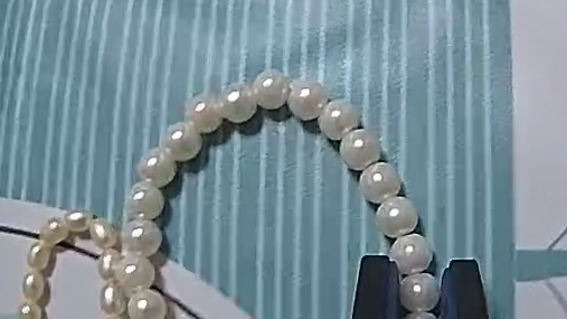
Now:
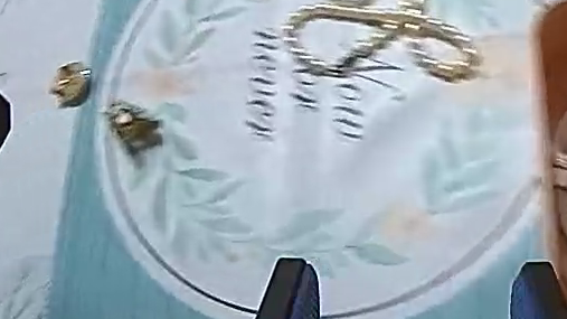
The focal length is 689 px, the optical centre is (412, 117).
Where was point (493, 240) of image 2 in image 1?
out of view
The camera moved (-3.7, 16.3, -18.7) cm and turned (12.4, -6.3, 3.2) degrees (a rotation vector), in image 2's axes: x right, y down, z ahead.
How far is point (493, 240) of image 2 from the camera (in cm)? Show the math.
In image 1: out of view, so can't triangulate
Estimated depth ≈ 24.3 cm
